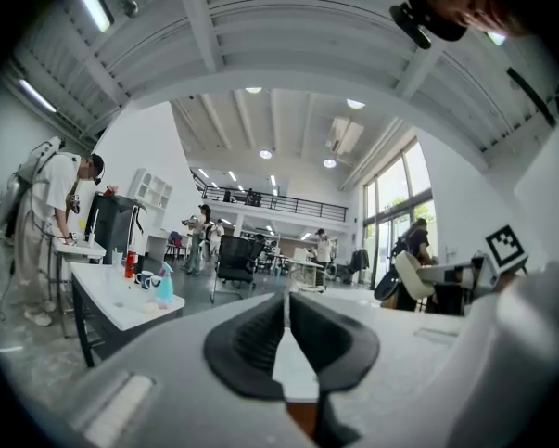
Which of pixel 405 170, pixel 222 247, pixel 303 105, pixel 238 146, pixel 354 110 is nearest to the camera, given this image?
pixel 222 247

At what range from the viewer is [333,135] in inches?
160.22

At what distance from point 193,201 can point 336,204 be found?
6036 millimetres

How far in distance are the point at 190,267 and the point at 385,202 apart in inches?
231.08

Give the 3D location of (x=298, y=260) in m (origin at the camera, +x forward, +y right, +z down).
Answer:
(2.682, 0.364, 0.712)

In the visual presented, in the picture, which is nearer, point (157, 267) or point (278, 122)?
point (157, 267)

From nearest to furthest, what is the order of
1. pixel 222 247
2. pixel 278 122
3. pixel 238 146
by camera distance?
pixel 222 247, pixel 278 122, pixel 238 146

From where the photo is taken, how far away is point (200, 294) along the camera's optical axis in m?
1.73

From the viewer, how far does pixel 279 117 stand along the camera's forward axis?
4726 millimetres

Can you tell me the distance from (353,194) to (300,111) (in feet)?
13.55

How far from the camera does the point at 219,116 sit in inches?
194.67

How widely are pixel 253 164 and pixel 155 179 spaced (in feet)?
16.83

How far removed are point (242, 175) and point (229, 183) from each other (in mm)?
1395

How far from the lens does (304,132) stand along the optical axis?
16.695 feet

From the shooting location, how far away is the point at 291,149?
20.964 feet

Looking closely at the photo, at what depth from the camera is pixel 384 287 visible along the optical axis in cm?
133.7

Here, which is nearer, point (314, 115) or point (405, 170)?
point (405, 170)

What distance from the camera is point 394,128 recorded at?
2.69m

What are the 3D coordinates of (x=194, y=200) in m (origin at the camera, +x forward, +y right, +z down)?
(4.276, -2.872, -0.779)

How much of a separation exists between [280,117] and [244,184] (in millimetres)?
4772

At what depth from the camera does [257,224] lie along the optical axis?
24.085 feet

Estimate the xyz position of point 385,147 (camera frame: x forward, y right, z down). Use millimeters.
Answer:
(3444, 3328, -2442)
